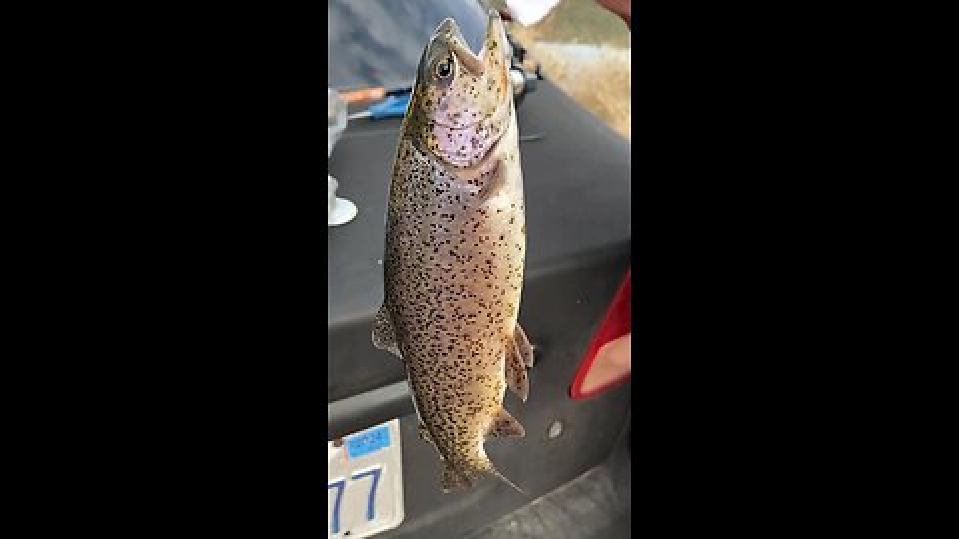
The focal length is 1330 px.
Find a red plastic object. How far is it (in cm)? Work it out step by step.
Pixel: (606, 336)
Edges: (584, 400), (632, 274)
Span in pixels = √((632 - 584)² + (400 - 274)²) = 135 px
Real span ≈ 19.0 cm
Depth = focal length × real span / span in pixels = 1330 × 19.0 / 135 = 187.2 cm
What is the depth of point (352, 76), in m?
2.07
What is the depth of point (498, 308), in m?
1.23
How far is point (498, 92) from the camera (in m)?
1.18
